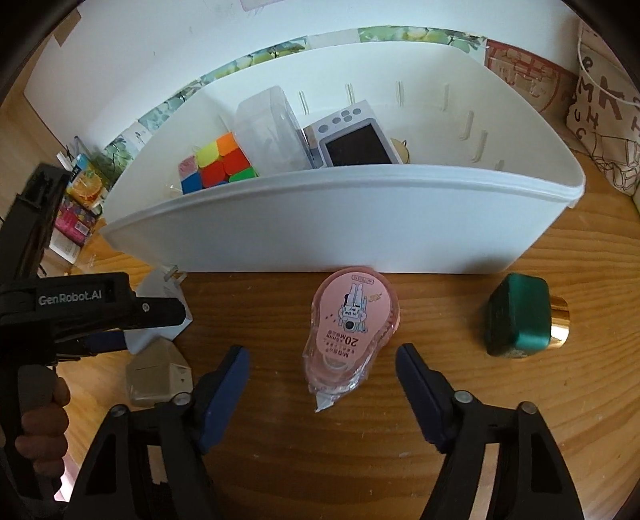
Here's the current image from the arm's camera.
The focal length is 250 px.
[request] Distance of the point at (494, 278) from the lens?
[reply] 119 millimetres
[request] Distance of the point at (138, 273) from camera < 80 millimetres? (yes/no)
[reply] No
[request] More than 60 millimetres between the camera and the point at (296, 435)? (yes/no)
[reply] Yes
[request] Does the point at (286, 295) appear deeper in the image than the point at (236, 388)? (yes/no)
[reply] Yes
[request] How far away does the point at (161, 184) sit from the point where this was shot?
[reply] 193 millimetres
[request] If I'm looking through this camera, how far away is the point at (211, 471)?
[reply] 106 millimetres
